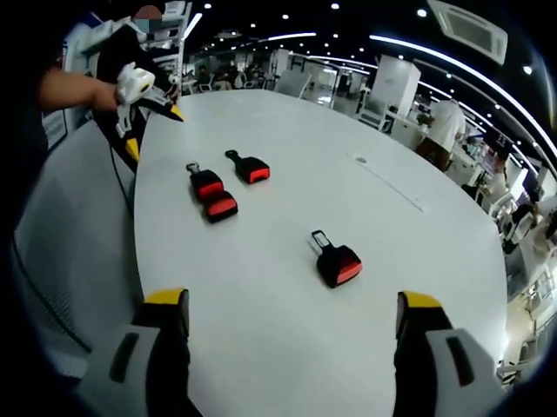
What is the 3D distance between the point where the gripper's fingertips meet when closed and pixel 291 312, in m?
0.085

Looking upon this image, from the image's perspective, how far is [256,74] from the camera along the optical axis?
4428 mm

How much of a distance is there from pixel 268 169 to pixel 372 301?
11.82 inches

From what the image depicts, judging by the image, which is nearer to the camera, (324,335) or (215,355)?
(215,355)

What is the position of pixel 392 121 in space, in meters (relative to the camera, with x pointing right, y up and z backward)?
(1.953, 1.652, -2.606)

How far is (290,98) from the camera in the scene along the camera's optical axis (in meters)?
1.309

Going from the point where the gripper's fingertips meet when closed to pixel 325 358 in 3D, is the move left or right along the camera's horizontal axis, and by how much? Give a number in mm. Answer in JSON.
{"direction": "right", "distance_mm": 40}

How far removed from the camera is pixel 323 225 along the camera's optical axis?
0.992ft

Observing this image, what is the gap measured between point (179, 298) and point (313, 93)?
239.37 inches

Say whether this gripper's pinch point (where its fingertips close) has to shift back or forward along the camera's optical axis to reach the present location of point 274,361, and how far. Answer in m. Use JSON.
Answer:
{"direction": "forward", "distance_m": 0.019}

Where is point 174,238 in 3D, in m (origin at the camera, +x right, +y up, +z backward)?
(-0.165, -0.039, -0.238)

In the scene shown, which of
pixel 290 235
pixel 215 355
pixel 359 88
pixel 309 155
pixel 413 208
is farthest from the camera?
pixel 359 88

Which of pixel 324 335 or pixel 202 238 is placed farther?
pixel 202 238

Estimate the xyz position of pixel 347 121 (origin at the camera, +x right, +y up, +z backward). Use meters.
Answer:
(0.378, 0.550, -0.964)

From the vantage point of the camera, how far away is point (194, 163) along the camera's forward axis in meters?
0.386

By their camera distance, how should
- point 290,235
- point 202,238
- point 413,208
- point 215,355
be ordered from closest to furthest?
1. point 215,355
2. point 202,238
3. point 290,235
4. point 413,208

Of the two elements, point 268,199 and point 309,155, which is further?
point 309,155

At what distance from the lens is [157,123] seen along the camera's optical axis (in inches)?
24.78

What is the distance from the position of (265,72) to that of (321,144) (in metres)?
5.757

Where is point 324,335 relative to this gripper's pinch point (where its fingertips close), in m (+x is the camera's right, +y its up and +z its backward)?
(0.041, -0.079, -0.047)

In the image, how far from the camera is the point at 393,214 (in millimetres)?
355

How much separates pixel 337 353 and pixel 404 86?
5.284 metres

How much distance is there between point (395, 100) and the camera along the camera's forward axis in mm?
3418

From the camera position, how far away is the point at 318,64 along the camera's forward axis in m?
4.533

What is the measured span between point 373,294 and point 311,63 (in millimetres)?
6656

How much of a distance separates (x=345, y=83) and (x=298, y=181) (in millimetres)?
6169

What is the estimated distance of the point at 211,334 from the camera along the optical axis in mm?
157
